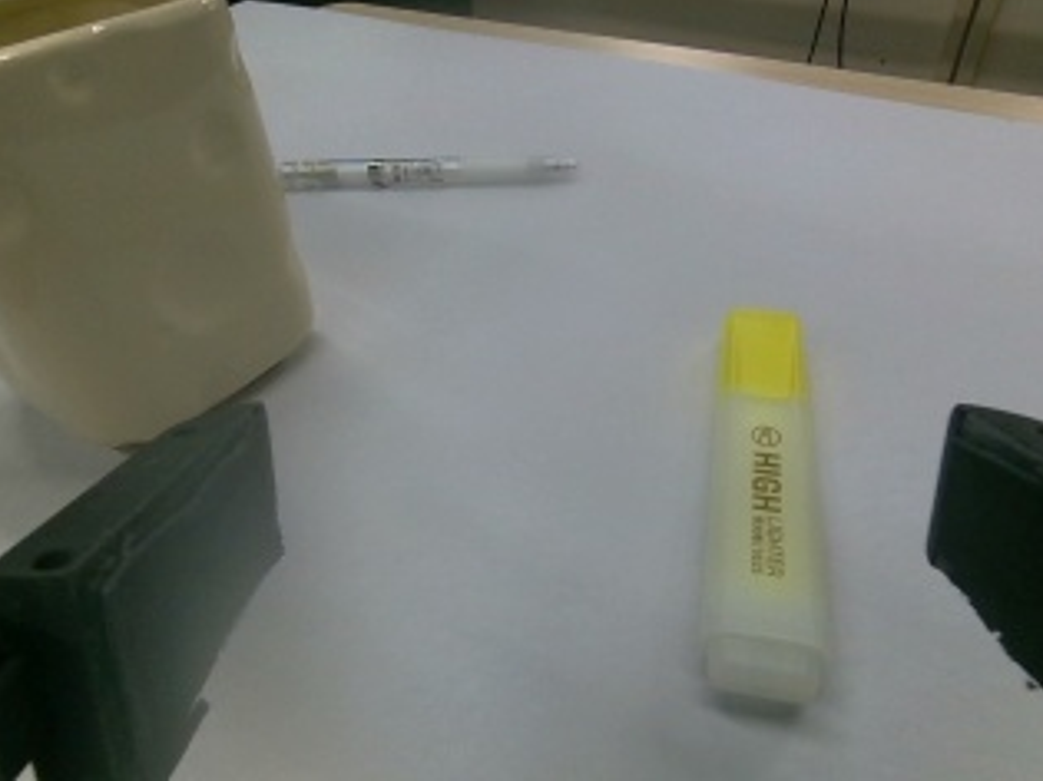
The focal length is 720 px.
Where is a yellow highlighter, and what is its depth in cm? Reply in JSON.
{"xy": [769, 498], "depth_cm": 16.4}
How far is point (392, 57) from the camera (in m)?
0.476
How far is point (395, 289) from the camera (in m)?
0.265
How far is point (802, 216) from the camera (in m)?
0.289
